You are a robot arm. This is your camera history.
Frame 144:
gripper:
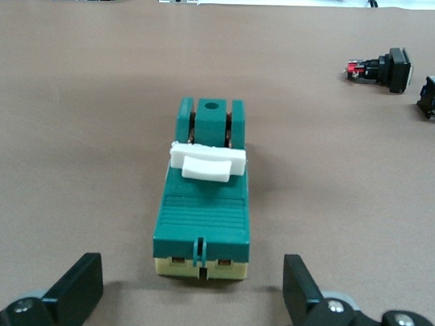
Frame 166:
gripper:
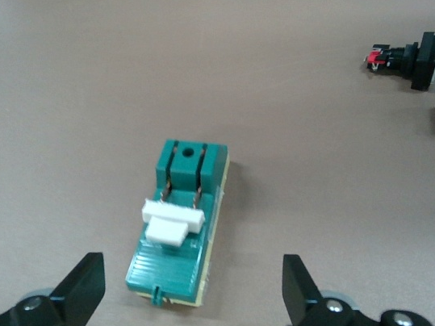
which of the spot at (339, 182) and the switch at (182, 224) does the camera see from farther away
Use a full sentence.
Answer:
Of the spot at (339, 182) and the switch at (182, 224), the one farther from the camera is the spot at (339, 182).
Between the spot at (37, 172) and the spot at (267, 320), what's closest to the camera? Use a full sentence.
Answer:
The spot at (37, 172) and the spot at (267, 320) differ in depth, and the closer of them is the spot at (267, 320).
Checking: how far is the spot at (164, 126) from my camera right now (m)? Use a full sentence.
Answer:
The camera sees the spot at (164, 126) at a depth of 0.307 m.
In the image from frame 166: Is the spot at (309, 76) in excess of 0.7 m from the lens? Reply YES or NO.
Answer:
NO
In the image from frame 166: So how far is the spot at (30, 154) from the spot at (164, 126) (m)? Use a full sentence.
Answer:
The vector from the spot at (30, 154) to the spot at (164, 126) has a length of 0.134 m.
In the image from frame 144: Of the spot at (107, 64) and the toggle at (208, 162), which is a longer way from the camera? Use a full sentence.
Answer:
Of the pair the spot at (107, 64) and the toggle at (208, 162), the one farther out is the spot at (107, 64).
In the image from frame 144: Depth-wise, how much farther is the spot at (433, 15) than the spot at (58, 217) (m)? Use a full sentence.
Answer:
From the camera, the spot at (433, 15) is more distant than the spot at (58, 217) by 0.444 m.
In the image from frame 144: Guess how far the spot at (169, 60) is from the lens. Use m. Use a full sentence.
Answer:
Measured from the camera, the spot at (169, 60) is 0.388 m away.
